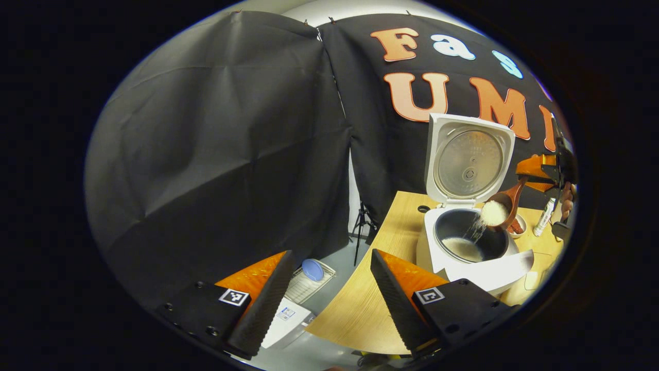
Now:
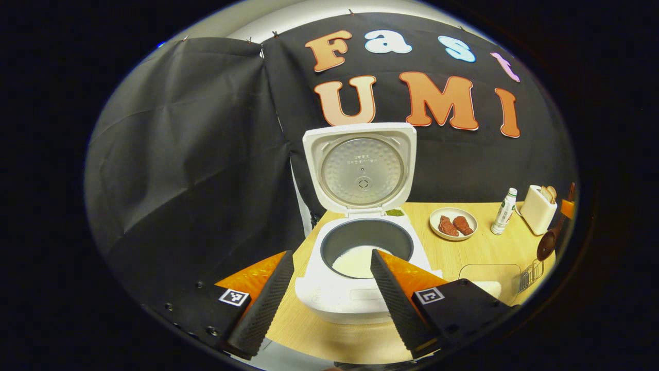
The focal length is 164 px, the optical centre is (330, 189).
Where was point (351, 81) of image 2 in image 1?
[424, 76]
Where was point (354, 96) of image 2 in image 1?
[427, 90]
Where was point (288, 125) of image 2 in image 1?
[351, 110]
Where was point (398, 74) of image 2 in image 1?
[468, 78]
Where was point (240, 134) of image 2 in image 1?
[308, 110]
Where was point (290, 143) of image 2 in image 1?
[352, 128]
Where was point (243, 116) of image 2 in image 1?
[311, 92]
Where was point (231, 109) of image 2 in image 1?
[300, 82]
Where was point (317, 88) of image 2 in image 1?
[387, 77]
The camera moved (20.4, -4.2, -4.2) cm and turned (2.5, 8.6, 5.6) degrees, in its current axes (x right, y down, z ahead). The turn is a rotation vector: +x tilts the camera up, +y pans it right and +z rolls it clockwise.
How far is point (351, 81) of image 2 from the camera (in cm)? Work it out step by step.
Same point in image 1: (424, 76)
Lens distortion: too large to triangulate
Depth ≈ 62.7 cm
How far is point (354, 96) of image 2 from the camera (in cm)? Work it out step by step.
Same point in image 1: (427, 90)
Lens distortion: too large to triangulate
Depth ≈ 67.1 cm
